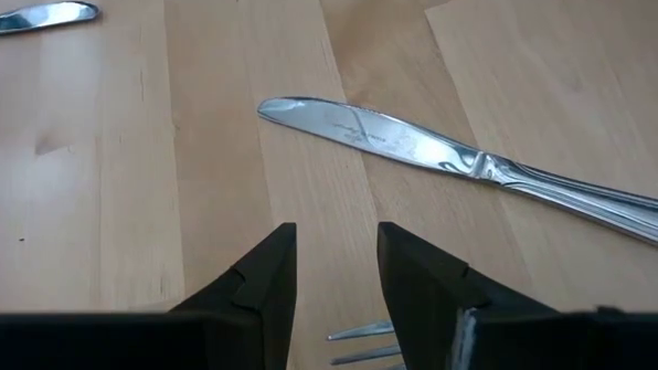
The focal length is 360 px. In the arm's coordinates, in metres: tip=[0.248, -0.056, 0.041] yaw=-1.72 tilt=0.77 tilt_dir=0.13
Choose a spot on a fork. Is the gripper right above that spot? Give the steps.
Fork: at (382, 327)
Where the gripper would land: (355, 264)
Offset right in the image ≈ 0.009 m
Offset up in the image ≈ -0.023 m
Image right, in the arm's axes = (cos(yaw), sin(yaw)) = (cos(-1.72), sin(-1.72)) = (-0.149, -0.989)
Image up, in the arm's axes = (-sin(yaw), cos(yaw)) = (0.989, -0.149)
Move = offset right × image right + offset up × image up = 0.009 × (-0.149, -0.989) + (-0.023) × (0.989, -0.149) = (-0.024, -0.005) m
Goal = tip + move = (0.248, -0.056) + (-0.024, -0.005) = (0.224, -0.061) m
Distance to move = √((-0.024)² + (-0.005)²) = 0.025 m
Lined up (within 0.02 m)? 0.025 ≥ 0.02, so no
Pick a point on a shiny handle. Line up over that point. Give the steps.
Shiny handle: at (625, 210)
Where the gripper would land: (355, 264)
Offset right in the image ≈ 0.096 m
Offset up in the image ≈ 0.014 m
Image right, in the arm's axes = (cos(yaw), sin(yaw)) = (cos(-1.72), sin(-1.72)) = (-0.149, -0.989)
Image up, in the arm's axes = (-sin(yaw), cos(yaw)) = (0.989, -0.149)
Move = offset right × image right + offset up × image up = 0.096 × (-0.149, -0.989) + 0.014 × (0.989, -0.149) = (0.000, -0.097) m
Goal = tip + move = (0.248, -0.056) + (0.000, -0.097) = (0.248, -0.153) m
Distance to move = √(0.000² + (-0.097)²) = 0.097 m
Lined up to begin with (within 0.02 m)? 0.097 ≥ 0.02, so no
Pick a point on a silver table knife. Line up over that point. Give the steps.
Silver table knife: at (48, 14)
Where the gripper would land: (355, 264)
Offset right in the image ≈ -0.200 m
Offset up in the image ≈ 0.175 m
Image right, in the arm's axes = (cos(yaw), sin(yaw)) = (cos(-1.72), sin(-1.72)) = (-0.149, -0.989)
Image up, in the arm's axes = (-sin(yaw), cos(yaw)) = (0.989, -0.149)
Move = offset right × image right + offset up × image up = -0.200 × (-0.149, -0.989) + 0.175 × (0.989, -0.149) = (0.203, 0.172) m
Goal = tip + move = (0.248, -0.056) + (0.203, 0.172) = (0.451, 0.116) m
Distance to move = √(0.203² + 0.172²) = 0.266 m
Lined up to begin with (within 0.02 m)? 0.266 ≥ 0.02, so no
